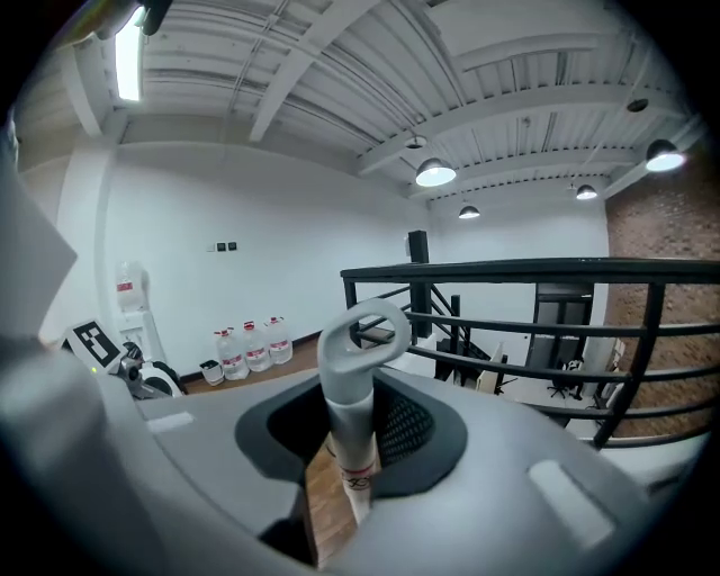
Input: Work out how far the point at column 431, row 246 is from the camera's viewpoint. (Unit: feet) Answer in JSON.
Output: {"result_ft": 17.0}
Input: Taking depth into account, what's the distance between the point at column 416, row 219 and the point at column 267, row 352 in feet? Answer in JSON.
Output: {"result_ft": 15.3}
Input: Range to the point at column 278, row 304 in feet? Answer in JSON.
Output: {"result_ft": 6.7}
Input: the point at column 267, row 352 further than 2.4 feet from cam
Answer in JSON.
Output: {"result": true}
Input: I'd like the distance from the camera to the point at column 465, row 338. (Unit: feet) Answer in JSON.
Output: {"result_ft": 13.6}
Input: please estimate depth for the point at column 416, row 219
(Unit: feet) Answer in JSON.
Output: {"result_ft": 14.7}
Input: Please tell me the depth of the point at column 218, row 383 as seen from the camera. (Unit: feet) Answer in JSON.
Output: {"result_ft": 4.4}
